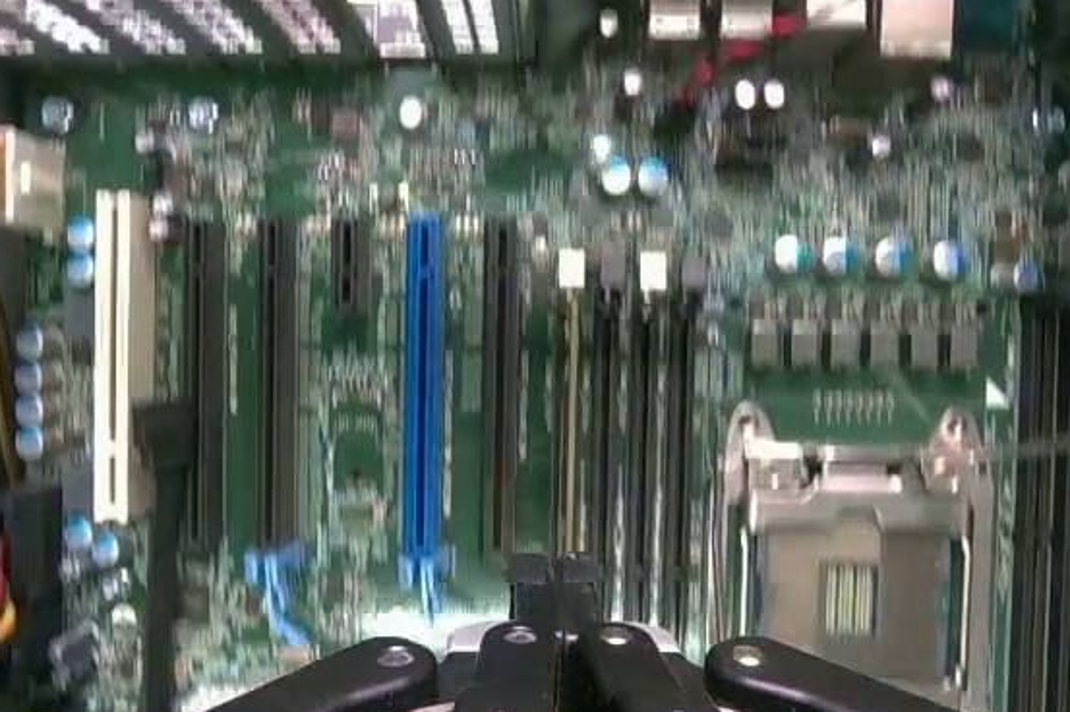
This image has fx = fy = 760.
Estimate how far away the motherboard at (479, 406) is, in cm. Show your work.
Actual size ~ 27.2 cm
Endpoints: (19, 415), (1014, 396)
Size in pixels = sqrt((1014 - 19)**2 + (415 - 396)**2) = 995 px
Depth = focal length * actual size / size in pixels = 760 * 27.2 / 995 = 20.8 cm
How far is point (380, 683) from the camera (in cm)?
9.3
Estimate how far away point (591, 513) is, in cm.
20.8
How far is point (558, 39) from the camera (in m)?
0.21
